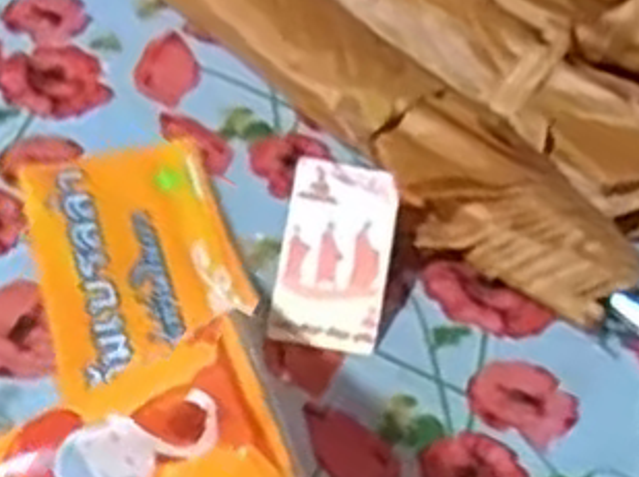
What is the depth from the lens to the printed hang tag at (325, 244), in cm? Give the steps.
Edges: (354, 165), (320, 350)
Actual size across the view ≈ 7.1 cm
Size in the image = √((354 − 320)² + (350 − 165)²) = 188 px
Focal length ≈ 1280 px
Distance from the camera = focal length × actual size ÷ size in the image = 1280 × 7.1 ÷ 188 = 48.3 cm
